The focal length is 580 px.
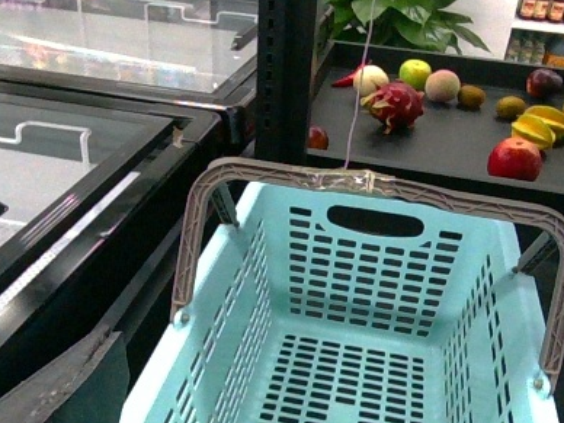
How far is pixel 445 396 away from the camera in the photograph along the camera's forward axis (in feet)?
2.038

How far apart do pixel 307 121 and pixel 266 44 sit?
155mm

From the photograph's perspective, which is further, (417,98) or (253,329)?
(417,98)

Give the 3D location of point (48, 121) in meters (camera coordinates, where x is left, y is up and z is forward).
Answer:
(0.371, 0.143, 0.942)

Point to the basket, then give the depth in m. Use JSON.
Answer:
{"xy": [493, 367], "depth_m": 0.493}

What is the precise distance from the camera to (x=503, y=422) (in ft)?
1.417

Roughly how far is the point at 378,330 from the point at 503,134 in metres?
0.790

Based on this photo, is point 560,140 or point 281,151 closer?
point 281,151

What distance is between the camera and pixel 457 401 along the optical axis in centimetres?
57.5

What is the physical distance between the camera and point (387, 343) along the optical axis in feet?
2.320

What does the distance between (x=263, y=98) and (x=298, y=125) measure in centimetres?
7.8

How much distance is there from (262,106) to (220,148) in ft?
0.311

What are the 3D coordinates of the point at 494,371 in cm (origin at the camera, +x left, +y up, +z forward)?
(-18.3, -13.7, 48.6)

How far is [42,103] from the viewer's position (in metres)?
0.951

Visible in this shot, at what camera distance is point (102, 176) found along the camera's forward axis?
2.434 feet

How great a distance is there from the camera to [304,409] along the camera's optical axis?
2.020 ft

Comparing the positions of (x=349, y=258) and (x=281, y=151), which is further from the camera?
(x=281, y=151)

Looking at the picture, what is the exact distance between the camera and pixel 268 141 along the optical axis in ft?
3.094
